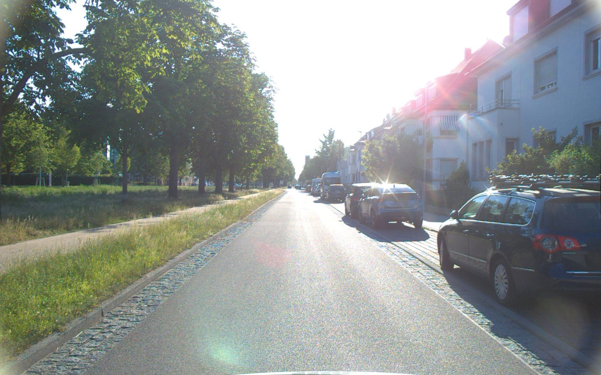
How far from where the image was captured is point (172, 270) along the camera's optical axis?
9.08 m

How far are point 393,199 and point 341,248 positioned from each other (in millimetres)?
6095

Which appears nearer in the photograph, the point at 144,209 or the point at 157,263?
the point at 157,263

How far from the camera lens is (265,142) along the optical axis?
54.4 meters

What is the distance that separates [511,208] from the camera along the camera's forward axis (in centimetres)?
684

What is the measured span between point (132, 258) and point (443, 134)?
3194cm

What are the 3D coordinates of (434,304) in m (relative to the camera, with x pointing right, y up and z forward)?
(1.69, -1.51, 6.63)

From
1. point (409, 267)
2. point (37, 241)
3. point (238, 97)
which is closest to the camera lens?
point (409, 267)

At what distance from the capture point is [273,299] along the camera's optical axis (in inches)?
269

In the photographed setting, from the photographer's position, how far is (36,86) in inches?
583

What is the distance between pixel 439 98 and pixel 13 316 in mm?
35495

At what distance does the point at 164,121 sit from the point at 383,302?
2048 cm

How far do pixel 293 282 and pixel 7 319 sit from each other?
393 cm

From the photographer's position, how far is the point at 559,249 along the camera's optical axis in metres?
5.73

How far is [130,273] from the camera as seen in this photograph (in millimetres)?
7579

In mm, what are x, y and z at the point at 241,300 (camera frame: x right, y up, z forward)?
(-853, -1483, 6750)

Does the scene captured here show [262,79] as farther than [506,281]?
Yes

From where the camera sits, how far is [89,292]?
649 centimetres

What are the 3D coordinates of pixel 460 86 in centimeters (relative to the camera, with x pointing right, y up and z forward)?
(1178, 711, 3828)

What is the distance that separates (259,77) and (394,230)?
1155 inches

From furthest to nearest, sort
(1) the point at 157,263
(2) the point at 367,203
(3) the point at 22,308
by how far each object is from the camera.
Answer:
(2) the point at 367,203
(1) the point at 157,263
(3) the point at 22,308

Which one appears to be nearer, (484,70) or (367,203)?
(367,203)

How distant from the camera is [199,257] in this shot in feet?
35.1
